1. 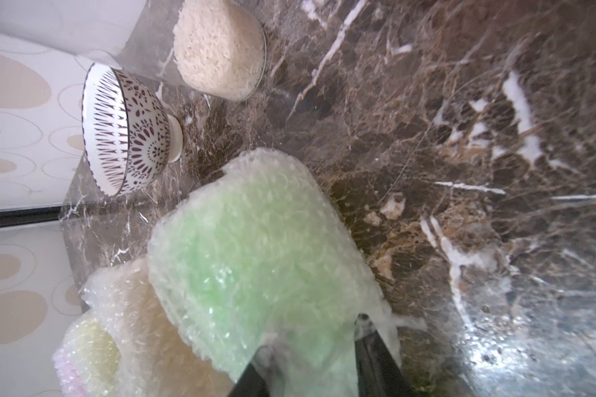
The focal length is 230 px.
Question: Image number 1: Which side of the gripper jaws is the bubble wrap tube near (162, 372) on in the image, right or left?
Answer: left

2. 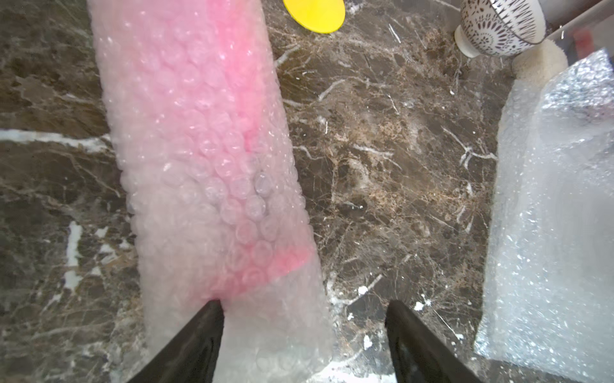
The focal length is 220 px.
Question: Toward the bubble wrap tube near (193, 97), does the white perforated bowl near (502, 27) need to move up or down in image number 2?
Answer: down

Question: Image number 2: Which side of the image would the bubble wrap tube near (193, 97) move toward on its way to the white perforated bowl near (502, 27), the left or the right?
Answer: right

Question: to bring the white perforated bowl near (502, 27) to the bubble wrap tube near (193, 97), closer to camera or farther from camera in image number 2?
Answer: closer

